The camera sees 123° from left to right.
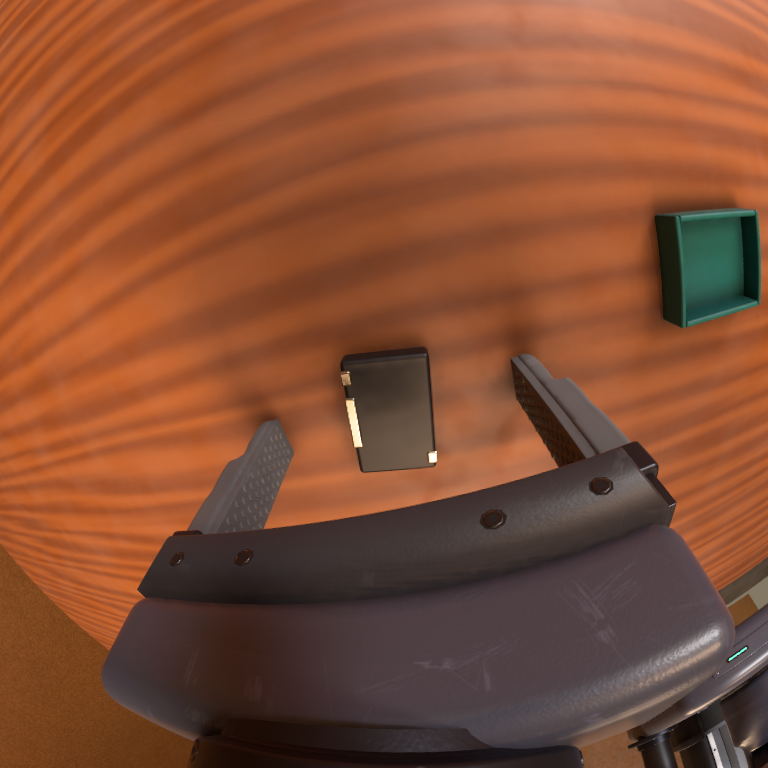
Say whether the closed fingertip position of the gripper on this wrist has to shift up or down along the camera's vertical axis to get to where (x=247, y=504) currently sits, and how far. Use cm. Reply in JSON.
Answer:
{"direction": "down", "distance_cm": 3.2}

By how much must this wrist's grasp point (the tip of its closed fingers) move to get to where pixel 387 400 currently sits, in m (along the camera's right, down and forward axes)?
(-0.003, -0.005, -0.013)

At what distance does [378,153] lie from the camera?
0.11 m

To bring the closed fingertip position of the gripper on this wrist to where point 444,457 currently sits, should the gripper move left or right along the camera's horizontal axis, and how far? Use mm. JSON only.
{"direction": "right", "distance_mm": 24}

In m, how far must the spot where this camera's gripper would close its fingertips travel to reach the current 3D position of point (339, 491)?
0.06

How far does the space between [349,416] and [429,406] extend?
0.03 metres

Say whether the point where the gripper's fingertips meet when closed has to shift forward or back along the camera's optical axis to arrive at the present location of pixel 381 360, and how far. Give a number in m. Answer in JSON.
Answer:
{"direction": "back", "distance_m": 0.020}

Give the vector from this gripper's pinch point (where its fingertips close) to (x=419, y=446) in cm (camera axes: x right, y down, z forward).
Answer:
(1.0, 1.6, -0.4)

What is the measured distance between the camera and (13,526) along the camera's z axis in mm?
252

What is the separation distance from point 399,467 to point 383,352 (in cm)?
5.3

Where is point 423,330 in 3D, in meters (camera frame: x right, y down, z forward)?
(0.016, -0.021, 0.140)

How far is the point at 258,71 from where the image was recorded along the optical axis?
0.10m

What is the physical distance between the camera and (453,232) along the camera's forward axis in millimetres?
124

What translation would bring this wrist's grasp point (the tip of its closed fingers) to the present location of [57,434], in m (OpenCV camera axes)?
(-0.236, 0.025, 0.020)

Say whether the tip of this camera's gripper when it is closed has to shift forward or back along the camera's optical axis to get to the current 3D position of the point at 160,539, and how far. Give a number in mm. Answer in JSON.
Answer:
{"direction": "forward", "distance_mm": 53}

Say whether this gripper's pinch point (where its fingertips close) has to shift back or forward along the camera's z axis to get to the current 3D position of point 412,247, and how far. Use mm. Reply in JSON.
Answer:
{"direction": "back", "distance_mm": 29}

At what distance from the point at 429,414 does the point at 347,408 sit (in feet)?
0.11

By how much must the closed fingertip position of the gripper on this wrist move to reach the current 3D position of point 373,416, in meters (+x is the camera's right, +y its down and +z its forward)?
(-0.009, 0.002, -0.010)

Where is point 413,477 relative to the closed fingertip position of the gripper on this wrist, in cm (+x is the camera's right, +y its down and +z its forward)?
(1.0, 3.5, 1.5)

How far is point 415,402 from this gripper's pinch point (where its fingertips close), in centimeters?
1.6
